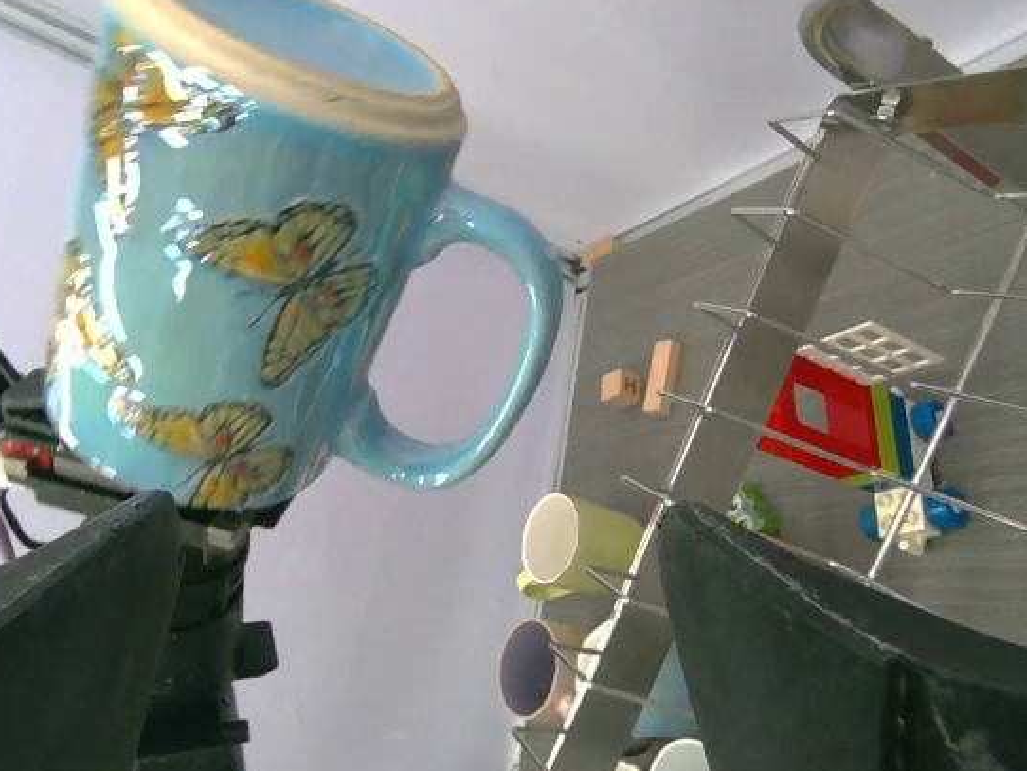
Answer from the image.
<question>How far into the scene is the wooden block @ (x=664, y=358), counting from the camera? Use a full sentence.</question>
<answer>The estimated depth of the wooden block @ (x=664, y=358) from the camera is 83 cm.</answer>
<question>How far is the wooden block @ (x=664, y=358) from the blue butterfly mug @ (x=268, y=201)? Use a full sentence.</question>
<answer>The estimated distance from the blue butterfly mug @ (x=268, y=201) to the wooden block @ (x=664, y=358) is 72 cm.</answer>
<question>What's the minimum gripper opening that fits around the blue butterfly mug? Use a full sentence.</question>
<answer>The real-world width of the blue butterfly mug is close to 12 cm.</answer>
